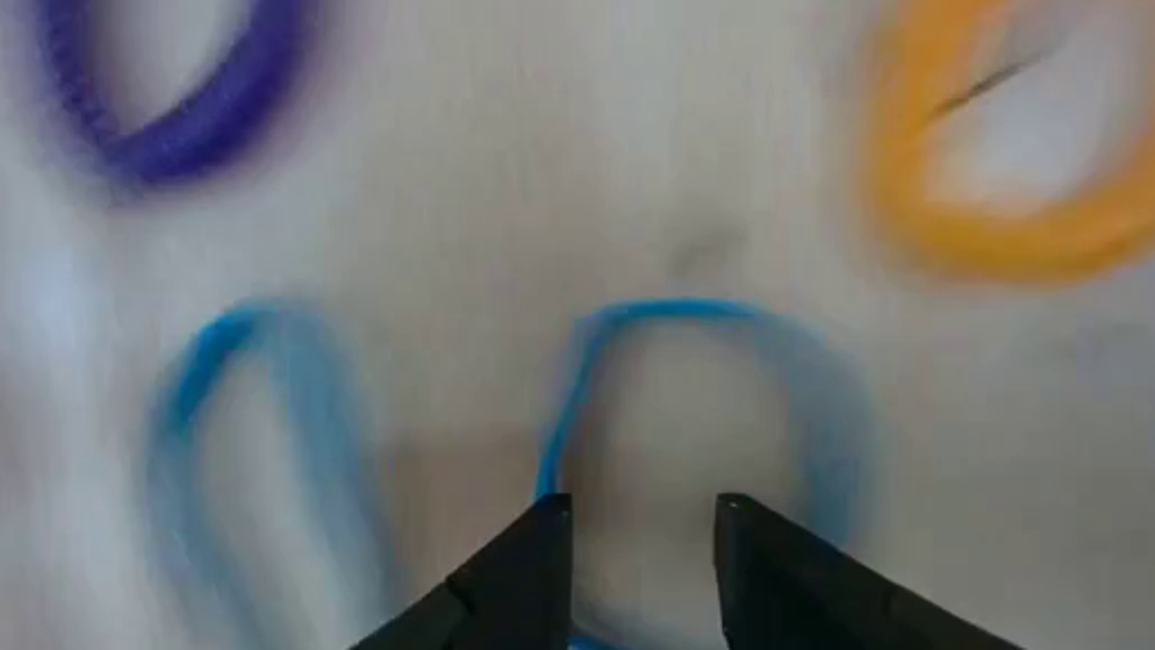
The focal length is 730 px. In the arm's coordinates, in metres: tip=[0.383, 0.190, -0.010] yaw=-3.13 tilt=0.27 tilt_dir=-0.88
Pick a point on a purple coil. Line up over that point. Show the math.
Purple coil: pixel (202, 133)
Going straight down, the gripper lands at: (646, 522)
Error right in the picture ≈ -0.065 m
Error up in the picture ≈ 0.058 m
Picture right, in the arm's axes = (cos(yaw), sin(yaw)) = (cos(-3.13), sin(-3.13)) = (-1.000, -0.012)
Picture up, in the arm's axes = (-sin(yaw), cos(yaw)) = (0.012, -1.000)
Move = error right × picture right + error up × picture up = -0.065 × (-1.000, -0.012) + 0.058 × (0.012, -1.000) = (0.066, -0.057) m
New position = tip + move = (0.383, 0.190) + (0.066, -0.057) = (0.449, 0.133) m
Distance to move = √(0.066² + (-0.057)²) = 0.087 m
Lined up before moving (within 0.02 m)? 0.087 ≥ 0.02, so no
